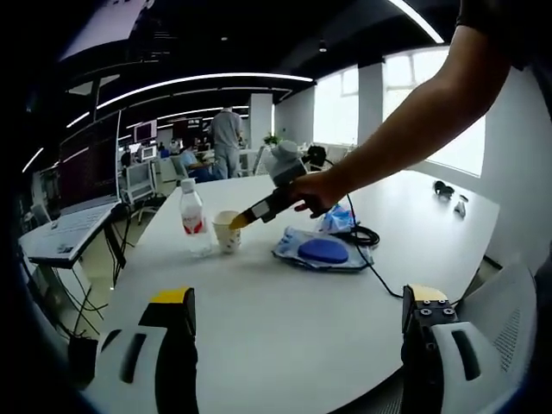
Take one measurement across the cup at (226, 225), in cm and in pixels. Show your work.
Actual span ~ 9.9 cm
Edges: (225, 210), (228, 253)
Span in pixels = sqrt((228 - 225)**2 + (253 - 210)**2) = 43 px
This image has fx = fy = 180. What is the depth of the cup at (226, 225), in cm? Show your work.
Depth = focal length * actual span / span in pixels = 180 * 9.9 / 43 = 41.4 cm
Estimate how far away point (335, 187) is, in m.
0.300
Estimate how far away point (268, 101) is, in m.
5.153
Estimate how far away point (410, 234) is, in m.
0.472
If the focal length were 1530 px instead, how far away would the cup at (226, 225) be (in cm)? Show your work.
Depth = focal length * actual span / span in pixels = 1530 * 9.9 / 43 = 352.3 cm
